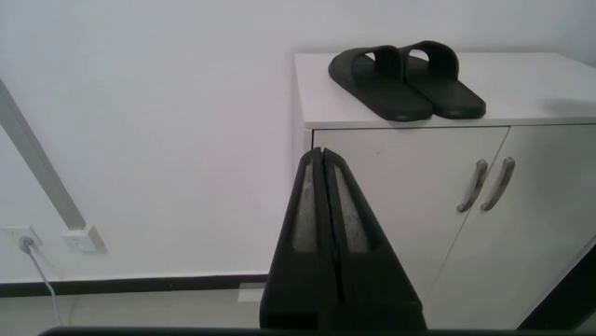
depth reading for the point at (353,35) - 21.6 in
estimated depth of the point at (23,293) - 35.3 in
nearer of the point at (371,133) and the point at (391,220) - the point at (371,133)
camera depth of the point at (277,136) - 25.6 in
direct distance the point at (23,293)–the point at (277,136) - 36.0 in
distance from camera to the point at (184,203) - 29.1 in
